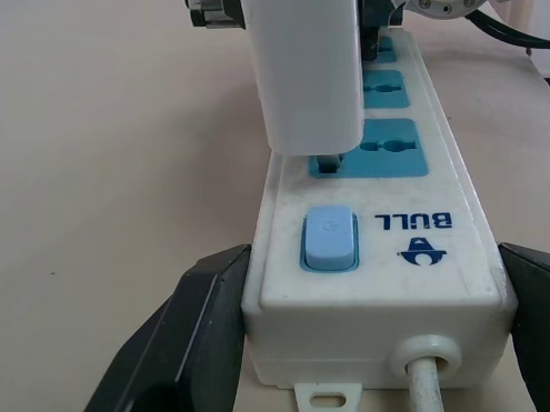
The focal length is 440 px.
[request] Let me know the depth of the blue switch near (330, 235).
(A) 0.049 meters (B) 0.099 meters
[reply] B
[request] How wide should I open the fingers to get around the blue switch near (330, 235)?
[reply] 0.012 meters
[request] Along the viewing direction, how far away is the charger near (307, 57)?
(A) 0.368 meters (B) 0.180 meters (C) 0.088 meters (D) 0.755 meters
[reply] C
